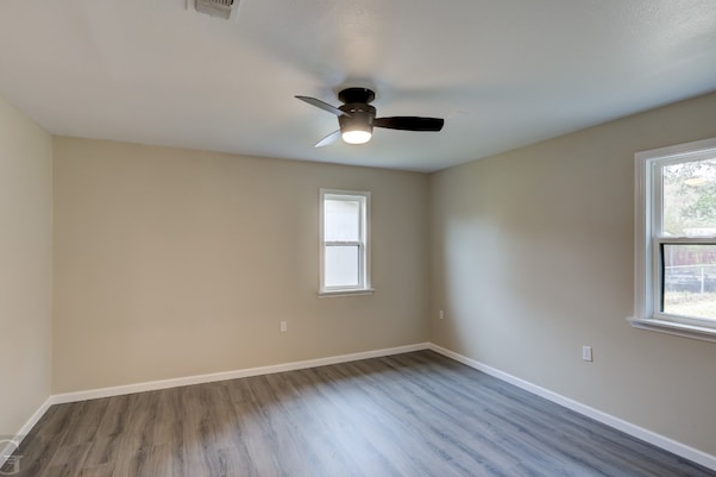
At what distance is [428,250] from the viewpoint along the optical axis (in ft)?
16.9

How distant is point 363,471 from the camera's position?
93.3 inches

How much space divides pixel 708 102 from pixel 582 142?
838 mm

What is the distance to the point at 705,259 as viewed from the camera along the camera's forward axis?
8.36ft

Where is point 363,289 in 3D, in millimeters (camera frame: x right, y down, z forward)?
(67, 654, 4679)

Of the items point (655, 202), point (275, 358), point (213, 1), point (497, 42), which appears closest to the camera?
point (213, 1)

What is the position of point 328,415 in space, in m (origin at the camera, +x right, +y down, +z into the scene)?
(-0.25, 1.52, 3.13)

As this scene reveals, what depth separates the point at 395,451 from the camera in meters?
2.60

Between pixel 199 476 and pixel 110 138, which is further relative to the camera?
pixel 110 138

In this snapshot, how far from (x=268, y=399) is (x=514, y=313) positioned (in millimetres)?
2622

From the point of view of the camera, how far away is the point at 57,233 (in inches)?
131

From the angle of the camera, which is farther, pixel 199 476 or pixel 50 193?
pixel 50 193

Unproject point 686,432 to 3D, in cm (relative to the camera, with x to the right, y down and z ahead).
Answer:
(226, 133, 253)

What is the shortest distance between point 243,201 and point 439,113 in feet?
7.64

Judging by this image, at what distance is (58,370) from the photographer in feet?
10.9

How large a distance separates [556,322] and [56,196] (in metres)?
4.75

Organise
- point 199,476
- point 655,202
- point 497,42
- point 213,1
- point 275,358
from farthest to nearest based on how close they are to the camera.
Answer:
point 275,358, point 655,202, point 199,476, point 497,42, point 213,1

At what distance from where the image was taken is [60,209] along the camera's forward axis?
3332 mm

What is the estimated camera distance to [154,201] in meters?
3.67

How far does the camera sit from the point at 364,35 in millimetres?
1752

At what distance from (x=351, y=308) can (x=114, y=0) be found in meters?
3.75

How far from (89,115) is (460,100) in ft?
9.18

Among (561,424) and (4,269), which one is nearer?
(4,269)
